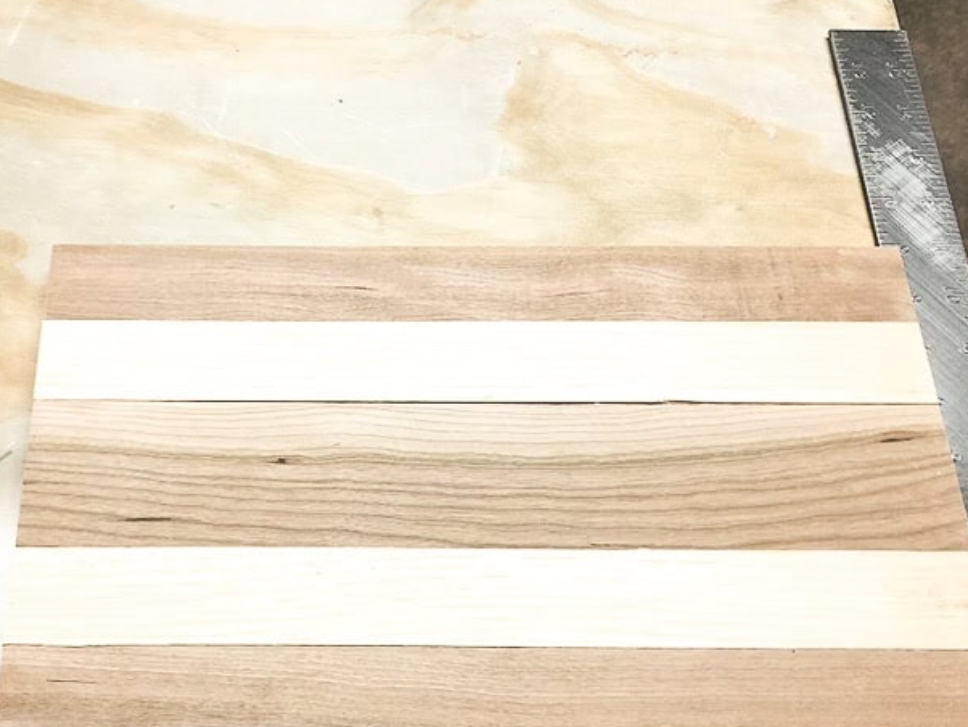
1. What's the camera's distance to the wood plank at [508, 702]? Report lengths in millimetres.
About 522 mm
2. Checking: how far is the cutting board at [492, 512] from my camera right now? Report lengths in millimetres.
About 550 mm
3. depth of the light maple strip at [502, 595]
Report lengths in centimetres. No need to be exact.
About 54 cm
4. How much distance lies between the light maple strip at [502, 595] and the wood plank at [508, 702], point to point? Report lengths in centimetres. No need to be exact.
About 4 cm
